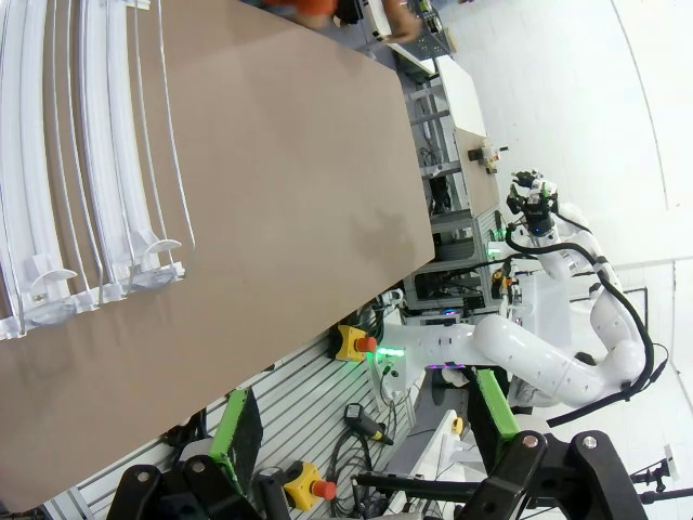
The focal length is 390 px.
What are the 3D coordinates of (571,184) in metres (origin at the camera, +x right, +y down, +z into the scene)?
(2.624, -1.156, 4.153)

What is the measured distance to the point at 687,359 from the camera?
3671 mm

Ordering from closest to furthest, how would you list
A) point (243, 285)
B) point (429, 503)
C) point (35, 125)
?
point (35, 125) → point (243, 285) → point (429, 503)

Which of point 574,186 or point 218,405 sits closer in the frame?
point 218,405

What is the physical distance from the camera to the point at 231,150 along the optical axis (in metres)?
0.52

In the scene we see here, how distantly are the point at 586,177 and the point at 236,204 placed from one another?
185.97 inches

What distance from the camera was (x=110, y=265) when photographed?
344 millimetres

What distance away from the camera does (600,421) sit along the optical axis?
3239 mm

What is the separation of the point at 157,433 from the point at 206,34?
1.777 feet

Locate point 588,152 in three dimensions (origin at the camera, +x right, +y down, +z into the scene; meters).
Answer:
(2.803, -1.533, 3.944)

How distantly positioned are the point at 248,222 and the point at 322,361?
0.44 metres

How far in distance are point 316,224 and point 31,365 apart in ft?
1.66

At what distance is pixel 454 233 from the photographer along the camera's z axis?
326.0cm

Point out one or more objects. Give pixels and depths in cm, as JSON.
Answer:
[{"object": "dispenser", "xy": [76, 173], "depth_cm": 31.7}]

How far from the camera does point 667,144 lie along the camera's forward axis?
3.39 m

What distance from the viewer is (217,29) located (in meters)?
0.49

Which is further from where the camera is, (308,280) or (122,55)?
(308,280)

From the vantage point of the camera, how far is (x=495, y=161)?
2977 millimetres
